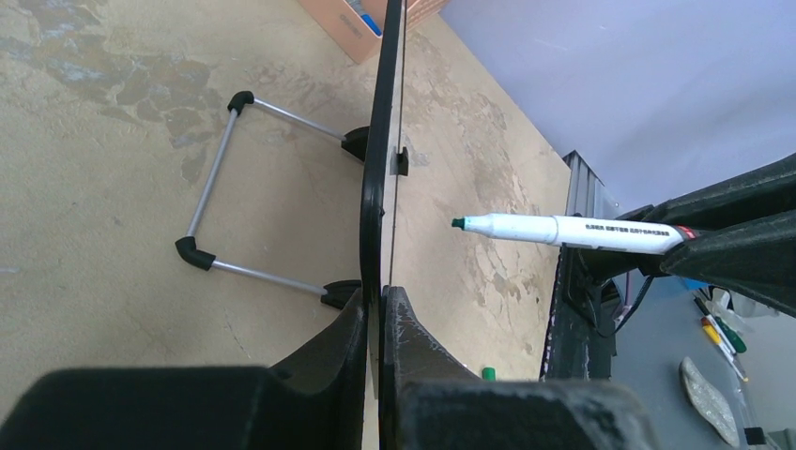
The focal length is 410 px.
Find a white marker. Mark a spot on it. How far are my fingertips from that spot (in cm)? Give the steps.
Where the fingertips would meet: at (382, 297), depth ≈ 14.8 cm
White marker: at (557, 230), depth ≈ 12.6 cm
Forward = object depth − fingertip depth = 12.6 − 14.8 = -2.2 cm
Right of the fingertips ≈ 5.5 cm
Down from the fingertips ≈ -2.5 cm
Distance = √(forward² + right² + down²) = √((-2.2)² + 5.5² + (-2.5)²) = 6.4 cm
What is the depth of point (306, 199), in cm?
33.4
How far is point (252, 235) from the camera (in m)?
0.29
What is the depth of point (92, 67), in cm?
26.8
